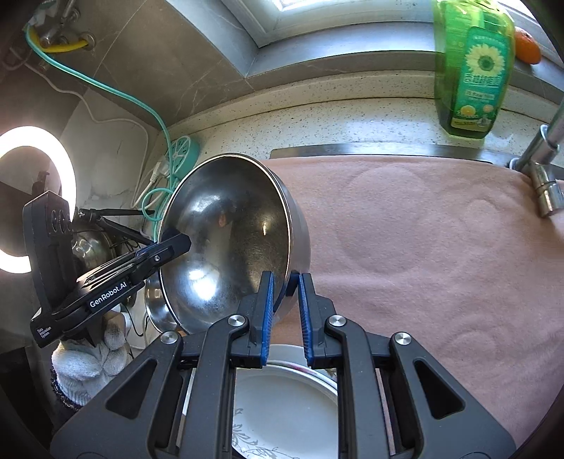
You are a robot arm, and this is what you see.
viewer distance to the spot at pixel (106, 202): 0.413 meters.
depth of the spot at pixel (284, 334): 0.230 meters.
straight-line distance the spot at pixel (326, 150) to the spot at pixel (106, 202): 0.524 meters.
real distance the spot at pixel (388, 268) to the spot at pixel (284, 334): 0.138 meters.
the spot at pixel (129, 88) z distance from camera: 0.329 meters.
